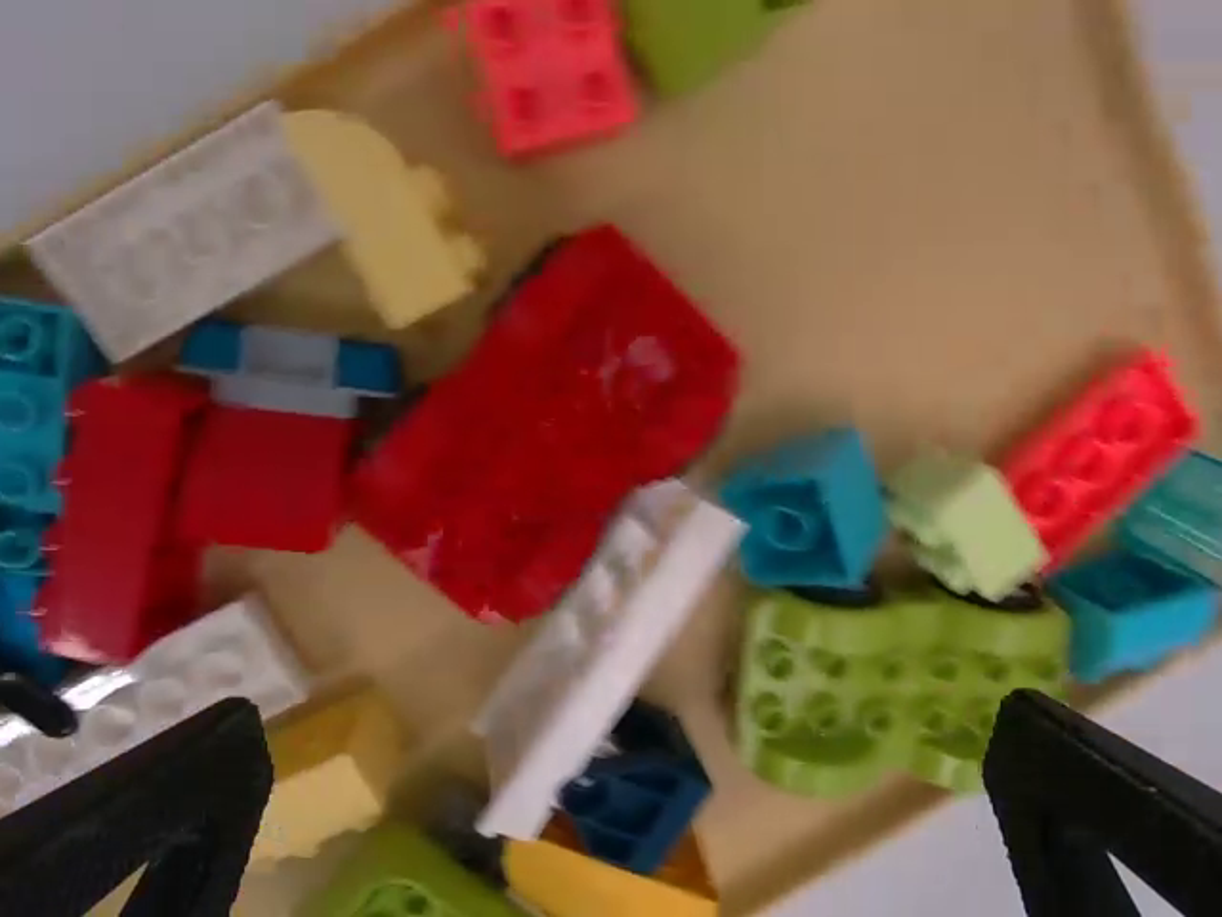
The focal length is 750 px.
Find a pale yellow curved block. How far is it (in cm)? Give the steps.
Location: (394, 214)
Opposite edges: (331, 111), (442, 307)
Size in the image = sqrt((442 - 331)^2 + (307 - 111)^2) = 225 px
Physical size: about 4.6 cm
Distance from the camera = focal length * physical size / size in the image = 750 * 4.6 / 225 = 15.3 cm
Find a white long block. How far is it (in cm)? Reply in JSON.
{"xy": [606, 661], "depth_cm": 18.6}
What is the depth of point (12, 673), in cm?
18.2
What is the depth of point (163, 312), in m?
0.18
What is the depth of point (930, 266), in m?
0.21
